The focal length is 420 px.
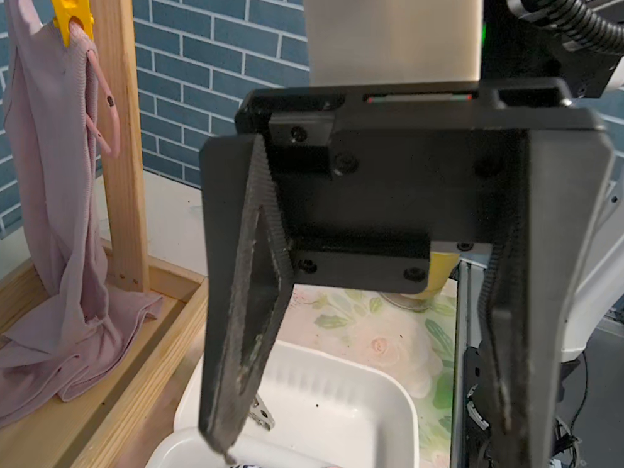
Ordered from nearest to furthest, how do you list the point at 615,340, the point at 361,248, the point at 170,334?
the point at 361,248 → the point at 170,334 → the point at 615,340

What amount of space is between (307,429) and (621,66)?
42.7 centimetres

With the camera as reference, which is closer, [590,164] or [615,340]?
[590,164]

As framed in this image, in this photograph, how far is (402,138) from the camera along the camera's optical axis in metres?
0.119

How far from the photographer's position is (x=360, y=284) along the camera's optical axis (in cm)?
14.9

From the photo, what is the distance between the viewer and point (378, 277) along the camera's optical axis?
0.146 meters

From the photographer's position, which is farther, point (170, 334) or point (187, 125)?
point (187, 125)

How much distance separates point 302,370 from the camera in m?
0.514

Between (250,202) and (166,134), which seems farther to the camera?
(166,134)

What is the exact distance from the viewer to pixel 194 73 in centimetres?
79.9

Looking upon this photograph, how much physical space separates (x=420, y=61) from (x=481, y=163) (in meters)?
0.032

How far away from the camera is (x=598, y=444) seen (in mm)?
563

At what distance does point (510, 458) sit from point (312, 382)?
0.451m

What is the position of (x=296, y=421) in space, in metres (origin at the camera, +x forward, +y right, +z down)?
(0.495, -0.020, 0.207)

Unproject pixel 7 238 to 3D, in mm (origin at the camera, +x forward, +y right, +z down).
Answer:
(639, -480, 6)

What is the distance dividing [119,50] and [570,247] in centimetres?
42.6

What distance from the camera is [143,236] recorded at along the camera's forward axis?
20.63 inches

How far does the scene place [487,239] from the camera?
0.136 m

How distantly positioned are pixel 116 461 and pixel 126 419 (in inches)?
1.50

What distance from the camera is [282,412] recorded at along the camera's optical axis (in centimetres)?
49.9

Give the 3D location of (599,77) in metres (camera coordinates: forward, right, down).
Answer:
(0.200, 0.129, -0.066)

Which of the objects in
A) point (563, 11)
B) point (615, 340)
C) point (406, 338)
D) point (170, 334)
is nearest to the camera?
point (563, 11)

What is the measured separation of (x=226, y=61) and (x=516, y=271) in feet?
2.489
